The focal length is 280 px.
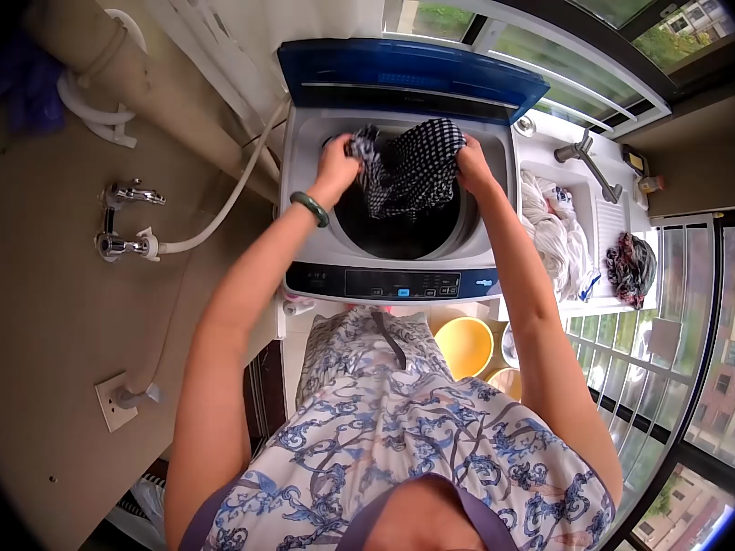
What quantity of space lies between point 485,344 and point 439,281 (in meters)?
0.93

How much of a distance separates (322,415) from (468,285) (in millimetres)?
442

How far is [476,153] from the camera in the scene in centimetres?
40.6

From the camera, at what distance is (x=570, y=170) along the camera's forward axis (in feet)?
2.30

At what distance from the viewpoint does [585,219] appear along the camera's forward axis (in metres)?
0.75

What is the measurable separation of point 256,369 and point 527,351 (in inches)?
58.60

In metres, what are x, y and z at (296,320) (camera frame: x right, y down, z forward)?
(-0.385, 0.247, 1.501)

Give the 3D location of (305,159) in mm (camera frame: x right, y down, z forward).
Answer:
(-130, -242, 546)

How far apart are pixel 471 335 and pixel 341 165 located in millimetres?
1180

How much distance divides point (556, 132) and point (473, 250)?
1.842 ft

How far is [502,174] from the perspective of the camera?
581 millimetres

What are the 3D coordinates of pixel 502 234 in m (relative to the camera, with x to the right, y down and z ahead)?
(0.202, -0.060, 0.388)

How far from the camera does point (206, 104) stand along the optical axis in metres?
0.44

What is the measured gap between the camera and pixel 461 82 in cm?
44.7

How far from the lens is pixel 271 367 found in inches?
56.72

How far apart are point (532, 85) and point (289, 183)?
1.770ft

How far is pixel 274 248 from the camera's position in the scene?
34.3 centimetres

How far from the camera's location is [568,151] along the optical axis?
0.62 meters
